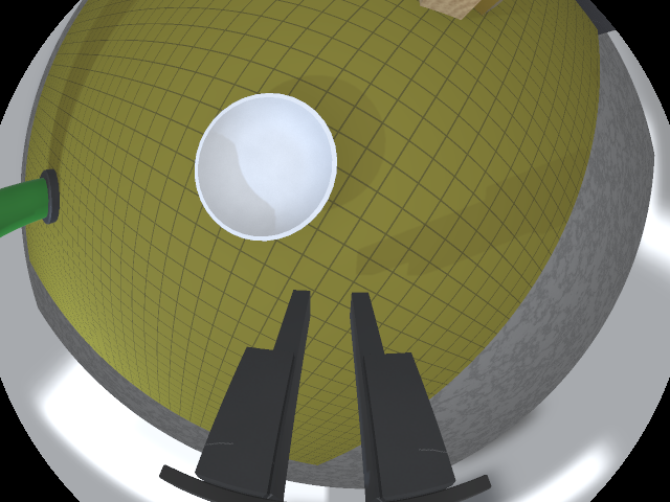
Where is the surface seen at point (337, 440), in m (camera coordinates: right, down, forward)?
(0.004, 0.316, 0.276)

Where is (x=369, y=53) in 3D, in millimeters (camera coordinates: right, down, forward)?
(26, -148, 120)

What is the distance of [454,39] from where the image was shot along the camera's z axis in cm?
10.9

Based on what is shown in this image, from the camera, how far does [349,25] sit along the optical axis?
11.0 cm

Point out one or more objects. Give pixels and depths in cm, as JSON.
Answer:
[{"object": "bowl", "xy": [265, 166], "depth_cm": 14.5}]

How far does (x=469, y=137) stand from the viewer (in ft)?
0.459

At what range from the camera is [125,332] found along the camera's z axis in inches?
8.14

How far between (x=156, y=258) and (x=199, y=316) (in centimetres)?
7.3

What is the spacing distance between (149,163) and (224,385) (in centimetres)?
26.8

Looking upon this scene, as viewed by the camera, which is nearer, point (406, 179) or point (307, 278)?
point (406, 179)

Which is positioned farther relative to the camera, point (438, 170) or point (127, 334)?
point (127, 334)

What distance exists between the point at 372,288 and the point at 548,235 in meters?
0.211

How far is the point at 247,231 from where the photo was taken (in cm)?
14.4

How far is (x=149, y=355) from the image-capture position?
0.218 m

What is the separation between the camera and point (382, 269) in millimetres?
175

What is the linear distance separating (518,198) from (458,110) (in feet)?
0.326

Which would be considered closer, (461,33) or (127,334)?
(461,33)

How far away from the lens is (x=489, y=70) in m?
0.117
